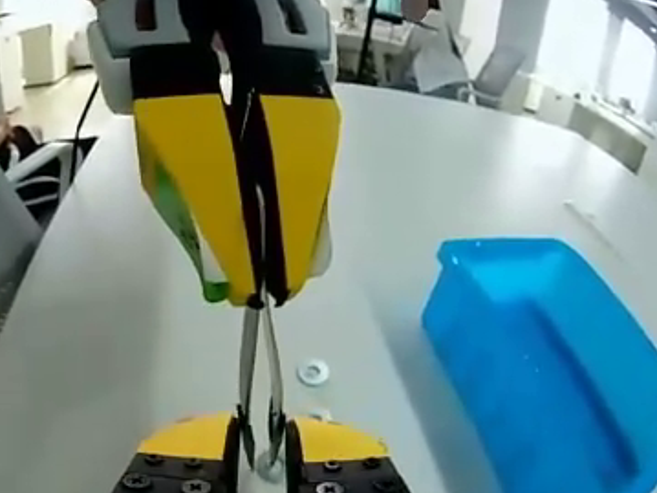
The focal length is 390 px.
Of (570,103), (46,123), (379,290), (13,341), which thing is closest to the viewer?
(13,341)

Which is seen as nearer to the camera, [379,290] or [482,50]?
[379,290]

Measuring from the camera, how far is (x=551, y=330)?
236 millimetres

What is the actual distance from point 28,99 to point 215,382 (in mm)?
3706

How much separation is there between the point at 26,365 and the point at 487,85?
2419mm

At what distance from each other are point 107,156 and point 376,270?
0.28 metres

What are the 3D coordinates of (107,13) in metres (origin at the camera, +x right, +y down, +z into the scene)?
(-0.061, -0.069, 0.084)

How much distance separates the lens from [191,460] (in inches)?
3.02

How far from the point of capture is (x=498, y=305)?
24.4 cm

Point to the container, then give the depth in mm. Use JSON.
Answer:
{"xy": [555, 382], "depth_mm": 200}

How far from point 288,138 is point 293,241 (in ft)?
0.08

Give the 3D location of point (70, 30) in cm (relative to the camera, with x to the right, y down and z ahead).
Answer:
(-264.0, -234.9, 296.8)

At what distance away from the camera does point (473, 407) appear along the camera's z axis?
175mm

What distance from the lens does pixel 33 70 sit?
8.674 ft

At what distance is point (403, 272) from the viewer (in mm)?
263

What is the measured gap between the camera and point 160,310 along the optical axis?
0.19 m

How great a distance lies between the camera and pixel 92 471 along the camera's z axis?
11.4 cm

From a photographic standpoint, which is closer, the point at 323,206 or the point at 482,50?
the point at 323,206
